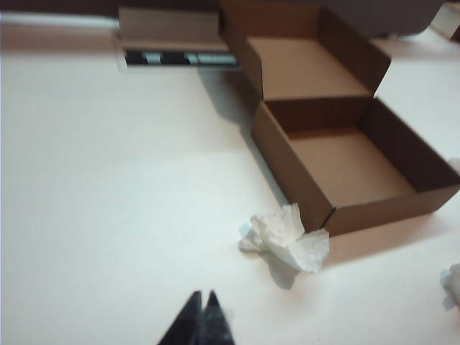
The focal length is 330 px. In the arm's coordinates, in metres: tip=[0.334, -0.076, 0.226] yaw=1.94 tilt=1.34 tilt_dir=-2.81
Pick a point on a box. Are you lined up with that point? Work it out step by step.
Box: pixel (343, 158)
Where the gripper would land if lowered vertically: below the image
Gap right in the image ≈ 0.196 m
Gap up in the image ≈ 0.323 m
Image right, in the arm's axes = (cos(yaw), sin(yaw)) = (cos(1.94), sin(1.94)) = (-0.361, 0.933)
Image up, in the arm's axes = (-sin(yaw), cos(yaw)) = (-0.933, -0.361)
Move = gap right × image right + gap up × image up = 0.196 × (-0.361, 0.933) + 0.323 × (-0.933, -0.361) = (-0.372, 0.066) m
Goal = tip + move = (0.334, -0.076) + (-0.372, 0.066) = (-0.038, -0.010) m
Length of the move = √((-0.372)² + 0.066²) = 0.378 m
Lined up (within 0.02 m)? 0.378 ≥ 0.02, so no
